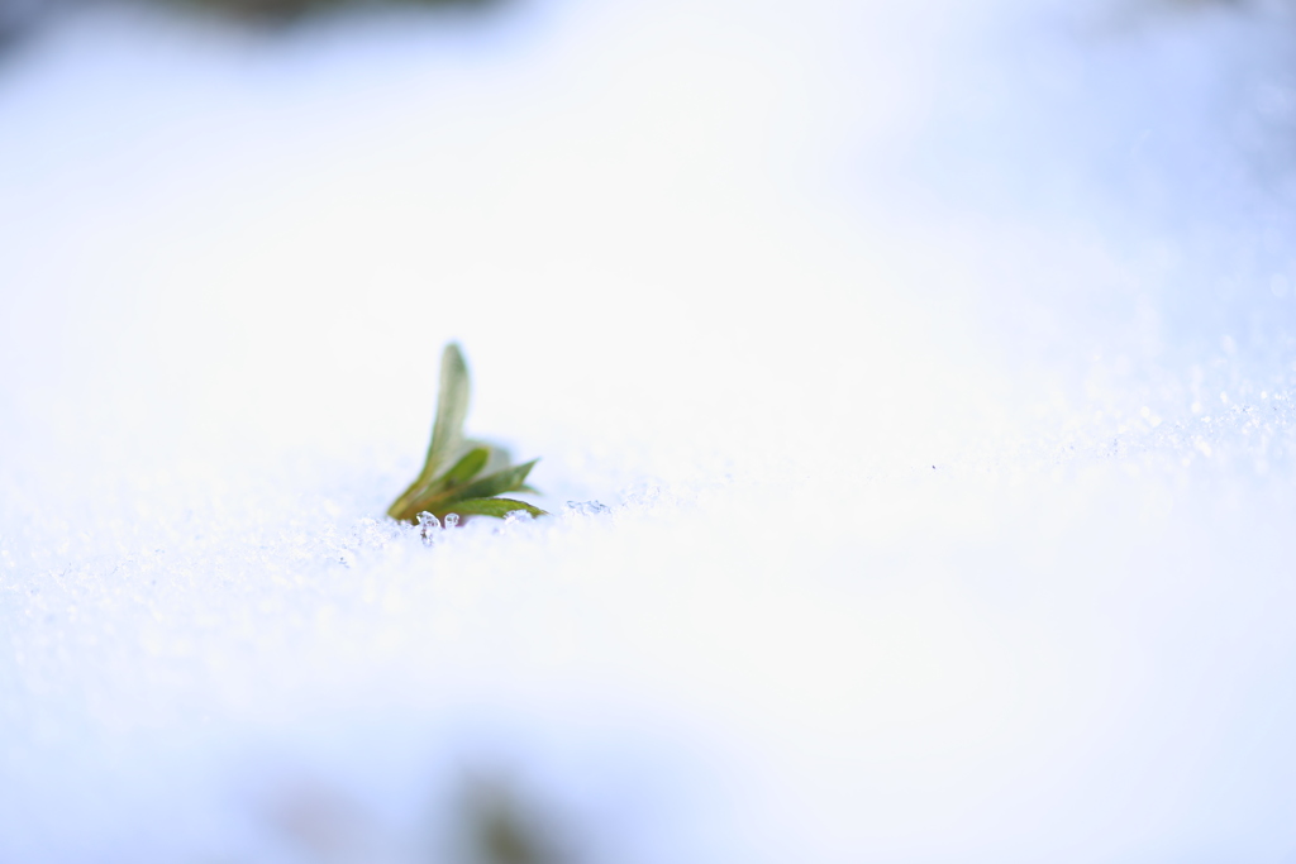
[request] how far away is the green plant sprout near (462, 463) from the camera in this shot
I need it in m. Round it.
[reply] Roughly 0.18 m
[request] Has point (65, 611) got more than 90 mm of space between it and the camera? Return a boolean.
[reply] True
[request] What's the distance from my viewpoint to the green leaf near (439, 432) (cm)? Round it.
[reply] Roughly 18 cm
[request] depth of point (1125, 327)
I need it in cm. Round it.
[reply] Roughly 20 cm
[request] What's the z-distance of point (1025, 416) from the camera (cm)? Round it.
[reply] Roughly 18 cm
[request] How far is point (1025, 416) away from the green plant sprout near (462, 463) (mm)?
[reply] Roughly 72 mm
